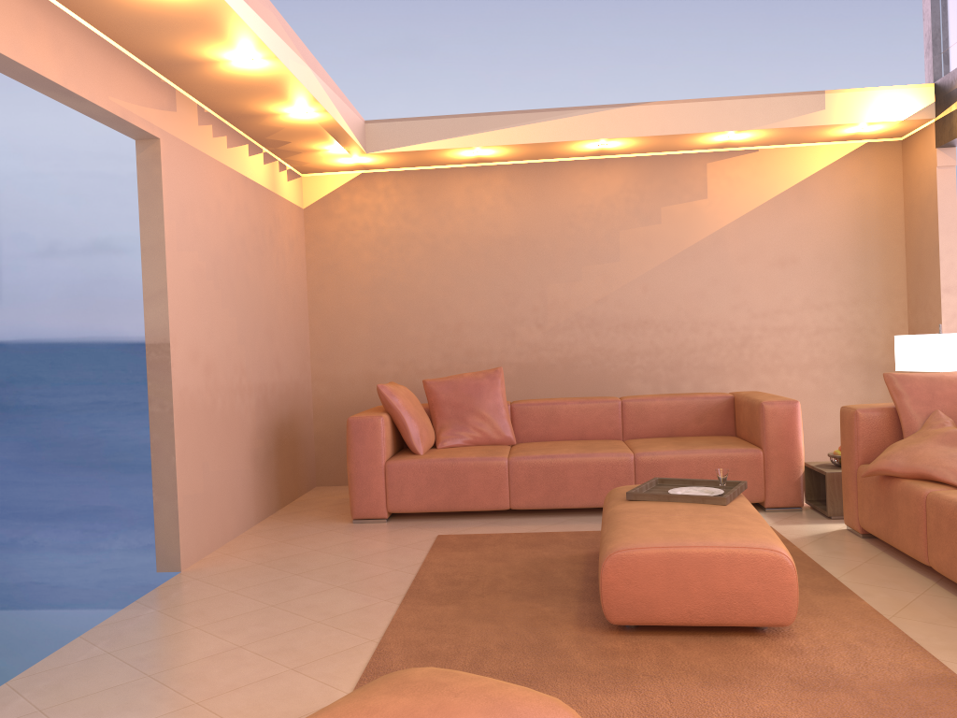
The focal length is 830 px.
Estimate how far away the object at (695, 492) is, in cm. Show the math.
Edges: (669, 489), (724, 492)
Real span ~ 24.6 cm
Apparent span = sqrt((724 - 669)**2 + (492 - 489)**2) = 55 px
Distance = focal length * real span / apparent span = 830 * 24.6 / 55 = 371.2 cm
